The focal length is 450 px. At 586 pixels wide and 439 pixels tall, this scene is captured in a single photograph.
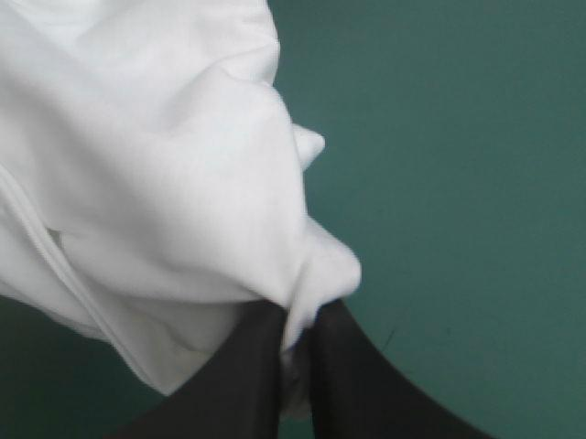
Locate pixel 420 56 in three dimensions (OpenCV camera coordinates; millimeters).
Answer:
(84, -93, 298)

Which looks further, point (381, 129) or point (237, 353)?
point (381, 129)

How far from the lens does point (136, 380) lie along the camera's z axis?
288 millimetres

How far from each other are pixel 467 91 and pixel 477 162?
47 mm

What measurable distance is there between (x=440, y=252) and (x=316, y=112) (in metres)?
0.122

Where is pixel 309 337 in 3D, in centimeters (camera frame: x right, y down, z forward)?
(0.4, 3.2, 10.3)

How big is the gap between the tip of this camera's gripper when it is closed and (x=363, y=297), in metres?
0.180

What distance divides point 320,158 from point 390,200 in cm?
5.3

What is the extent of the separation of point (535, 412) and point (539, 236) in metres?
0.113

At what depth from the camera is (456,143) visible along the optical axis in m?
0.298

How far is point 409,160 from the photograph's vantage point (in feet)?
0.976

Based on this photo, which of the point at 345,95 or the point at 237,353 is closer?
the point at 237,353

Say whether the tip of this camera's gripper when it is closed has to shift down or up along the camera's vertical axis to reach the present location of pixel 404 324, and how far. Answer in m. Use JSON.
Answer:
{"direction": "down", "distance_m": 0.049}

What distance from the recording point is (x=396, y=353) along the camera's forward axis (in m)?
0.292

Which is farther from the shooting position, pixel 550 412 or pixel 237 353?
pixel 550 412

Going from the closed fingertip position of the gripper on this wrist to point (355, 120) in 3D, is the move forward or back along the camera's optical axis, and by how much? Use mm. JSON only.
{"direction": "forward", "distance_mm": 175}

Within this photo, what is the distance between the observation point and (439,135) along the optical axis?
298 millimetres

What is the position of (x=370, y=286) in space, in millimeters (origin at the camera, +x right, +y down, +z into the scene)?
(51, 57, 294)

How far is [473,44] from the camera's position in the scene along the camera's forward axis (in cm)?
29.9

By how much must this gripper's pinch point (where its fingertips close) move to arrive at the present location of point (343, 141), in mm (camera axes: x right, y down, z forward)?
(33, -70, 175)

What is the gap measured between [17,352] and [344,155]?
242 mm

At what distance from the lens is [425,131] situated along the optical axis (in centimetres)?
29.8

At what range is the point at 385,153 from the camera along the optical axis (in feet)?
0.975

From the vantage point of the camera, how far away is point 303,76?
0.974 feet

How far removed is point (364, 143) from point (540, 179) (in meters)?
0.117
